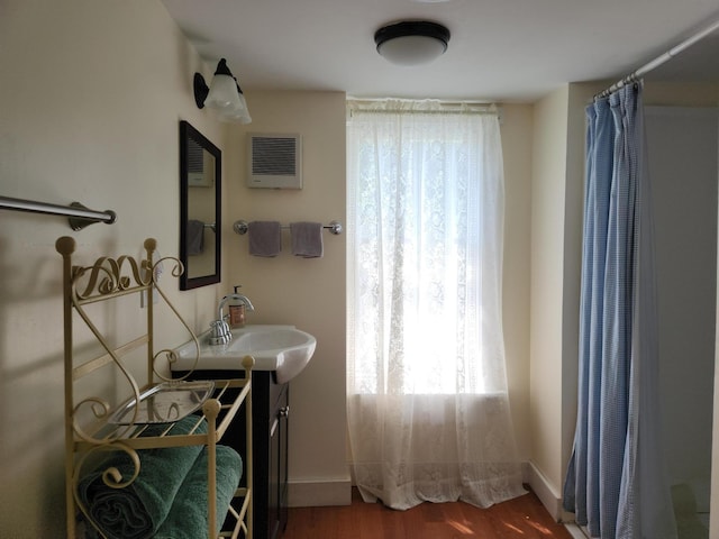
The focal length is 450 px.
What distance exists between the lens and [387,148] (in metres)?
2.50

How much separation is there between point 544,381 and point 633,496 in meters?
0.71

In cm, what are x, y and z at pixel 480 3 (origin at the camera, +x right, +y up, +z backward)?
(41, 91, -155)

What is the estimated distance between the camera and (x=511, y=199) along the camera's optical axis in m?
2.64

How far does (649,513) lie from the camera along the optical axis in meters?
1.92

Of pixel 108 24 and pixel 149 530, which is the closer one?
pixel 149 530

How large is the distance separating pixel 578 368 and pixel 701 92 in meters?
1.53

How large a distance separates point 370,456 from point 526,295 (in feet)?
4.23

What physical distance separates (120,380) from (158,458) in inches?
14.1

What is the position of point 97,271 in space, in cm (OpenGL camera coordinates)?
(-57, 0, -98)

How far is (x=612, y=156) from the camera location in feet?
6.68

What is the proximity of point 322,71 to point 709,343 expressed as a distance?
2.40 m

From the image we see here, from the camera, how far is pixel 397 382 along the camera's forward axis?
248 cm

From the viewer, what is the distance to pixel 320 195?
2.47 metres

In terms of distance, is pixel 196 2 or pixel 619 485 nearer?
pixel 196 2

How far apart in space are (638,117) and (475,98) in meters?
0.87

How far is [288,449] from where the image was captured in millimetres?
2422

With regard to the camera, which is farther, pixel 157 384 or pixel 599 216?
pixel 599 216

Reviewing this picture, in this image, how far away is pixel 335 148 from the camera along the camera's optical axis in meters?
2.46

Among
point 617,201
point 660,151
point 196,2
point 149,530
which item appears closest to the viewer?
point 149,530

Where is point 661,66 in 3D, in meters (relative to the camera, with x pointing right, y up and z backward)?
(1.36, 0.91, -2.04)

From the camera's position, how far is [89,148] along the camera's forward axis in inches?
44.6

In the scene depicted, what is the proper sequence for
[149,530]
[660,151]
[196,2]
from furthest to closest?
[660,151], [196,2], [149,530]
